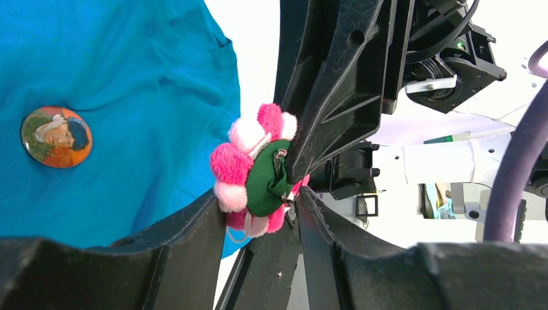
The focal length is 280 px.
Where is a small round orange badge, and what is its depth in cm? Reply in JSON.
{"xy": [55, 132], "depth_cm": 18.9}
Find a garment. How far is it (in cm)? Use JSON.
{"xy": [128, 61], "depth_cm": 24.5}
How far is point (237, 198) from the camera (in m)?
0.124
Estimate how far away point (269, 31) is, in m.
0.503
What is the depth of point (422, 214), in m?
2.564
